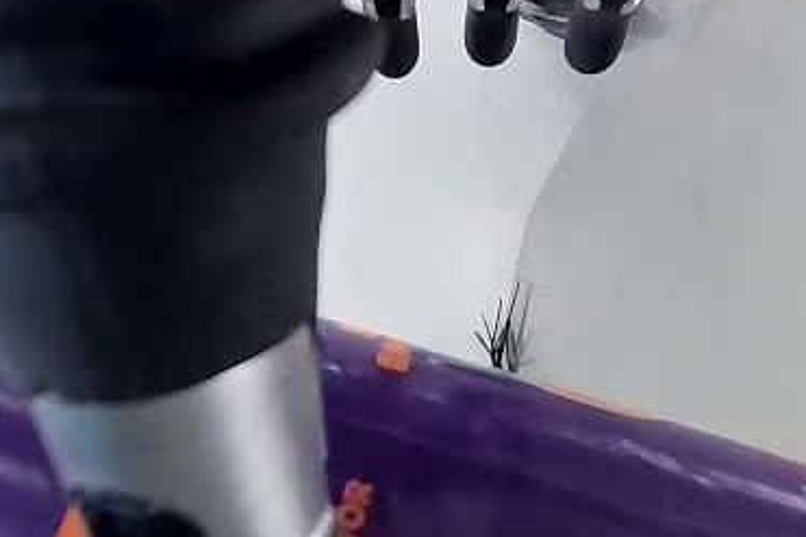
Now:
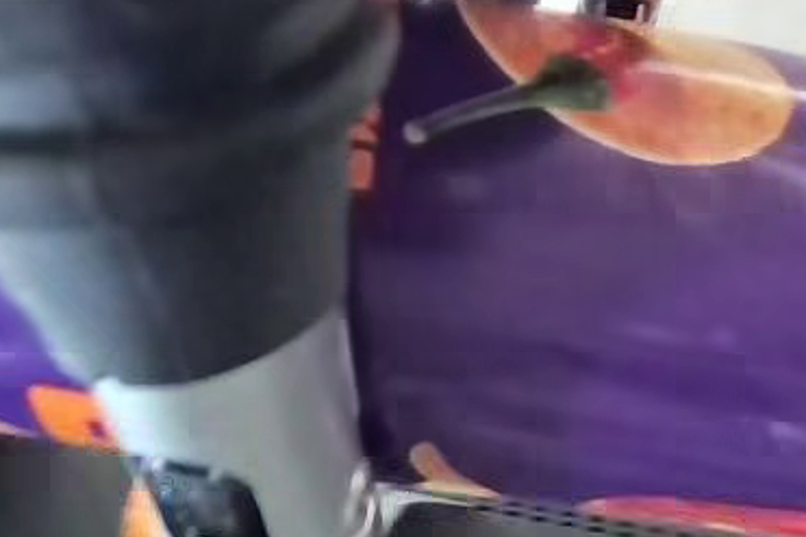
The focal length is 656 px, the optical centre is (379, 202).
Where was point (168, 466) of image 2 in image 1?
on the gripper
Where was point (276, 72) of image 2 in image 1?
on the gripper
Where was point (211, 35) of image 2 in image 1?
on the gripper
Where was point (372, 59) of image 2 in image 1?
on the gripper
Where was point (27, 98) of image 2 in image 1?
moved
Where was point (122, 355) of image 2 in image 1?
on the gripper
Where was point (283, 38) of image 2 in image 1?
on the gripper
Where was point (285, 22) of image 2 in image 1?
on the gripper
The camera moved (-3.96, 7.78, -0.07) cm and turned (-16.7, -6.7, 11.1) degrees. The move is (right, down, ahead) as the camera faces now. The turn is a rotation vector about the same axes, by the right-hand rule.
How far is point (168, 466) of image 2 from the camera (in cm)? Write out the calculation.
Match in image 1: it moves with the camera, so can't triangulate
Depth by eye ≈ 7.5 cm
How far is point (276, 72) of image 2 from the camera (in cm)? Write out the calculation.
Match in image 1: it moves with the camera, so can't triangulate
Depth by eye ≈ 5.5 cm
